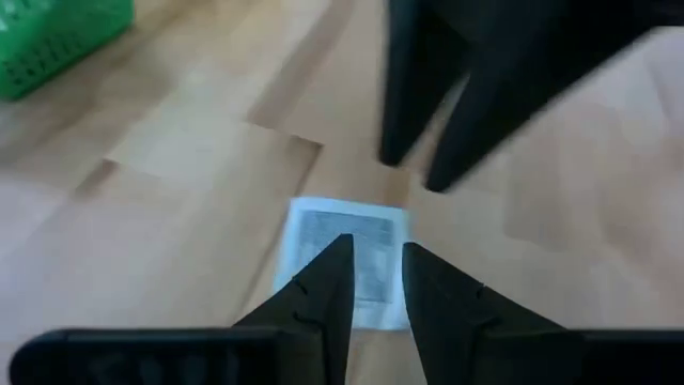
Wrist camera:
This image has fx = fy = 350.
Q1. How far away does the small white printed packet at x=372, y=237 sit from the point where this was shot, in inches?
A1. 5.7 in.

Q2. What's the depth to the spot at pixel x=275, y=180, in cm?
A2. 16.0 cm.

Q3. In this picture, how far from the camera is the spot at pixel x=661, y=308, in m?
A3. 0.139 m.

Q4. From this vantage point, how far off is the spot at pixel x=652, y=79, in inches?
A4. 9.3 in.

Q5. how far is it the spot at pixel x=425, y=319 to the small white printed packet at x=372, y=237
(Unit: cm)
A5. 6.4 cm.

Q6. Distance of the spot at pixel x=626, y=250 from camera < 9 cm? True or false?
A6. False.

